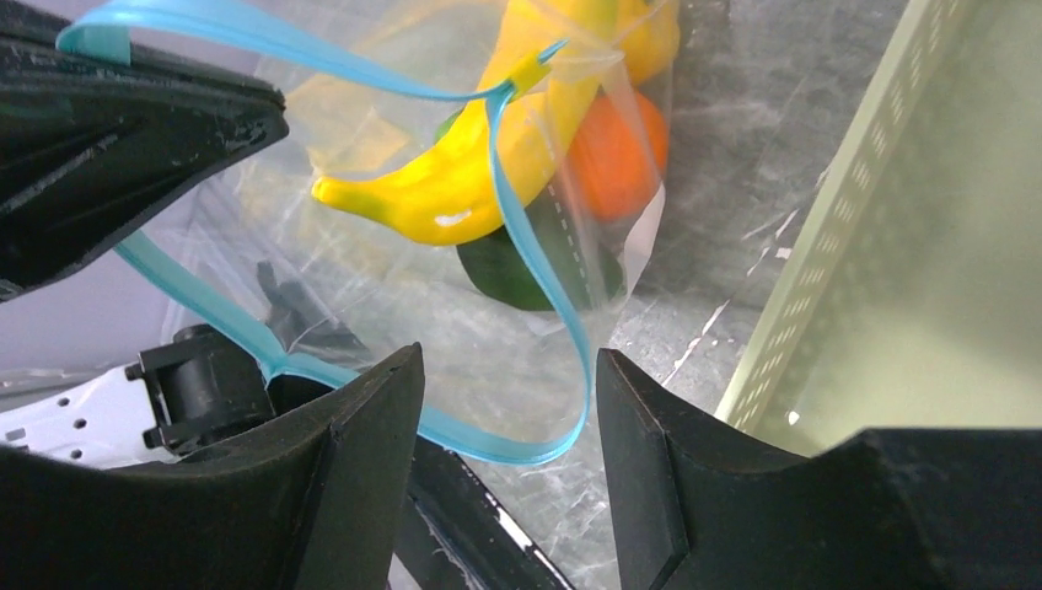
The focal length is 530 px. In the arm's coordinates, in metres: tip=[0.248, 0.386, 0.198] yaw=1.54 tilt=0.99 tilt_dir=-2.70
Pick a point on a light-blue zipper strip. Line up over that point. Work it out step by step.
Light-blue zipper strip: pixel (211, 27)
Spot straight below the gripper: (709, 318)
Error right in the image ≈ -0.035 m
Error up in the image ≈ 0.078 m
Image right, in the arm's axes = (cos(yaw), sin(yaw)) = (cos(1.54), sin(1.54)) = (0.031, 1.000)
Image up, in the arm's axes = (-sin(yaw), cos(yaw)) = (-1.000, 0.031)
Move = error right × image right + error up × image up = -0.035 × (0.031, 1.000) + 0.078 × (-1.000, 0.031) = (-0.079, -0.033) m
New position = tip + move = (0.248, 0.386) + (-0.079, -0.033) = (0.169, 0.353) m
Distance to move = √((-0.079)² + (-0.033)²) = 0.086 m
Lined up to begin with (within 0.02 m)? 0.086 ≥ 0.02, so no
